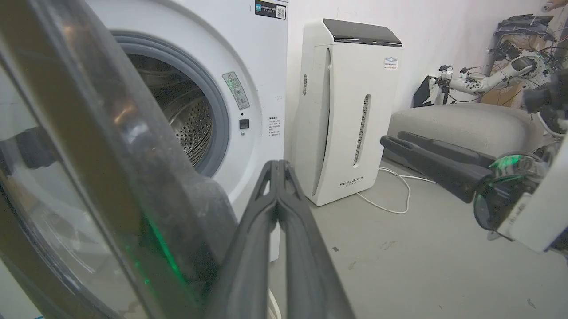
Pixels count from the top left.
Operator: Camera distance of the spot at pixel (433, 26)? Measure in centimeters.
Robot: 134.5 cm
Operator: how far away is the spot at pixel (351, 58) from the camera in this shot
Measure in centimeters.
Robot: 74.9 cm
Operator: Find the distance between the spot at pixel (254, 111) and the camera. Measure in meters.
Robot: 0.480 m
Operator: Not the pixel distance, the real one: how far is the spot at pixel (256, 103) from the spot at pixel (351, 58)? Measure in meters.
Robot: 0.465 m
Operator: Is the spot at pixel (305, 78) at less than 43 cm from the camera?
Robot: no
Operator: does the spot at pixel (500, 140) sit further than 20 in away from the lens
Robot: yes
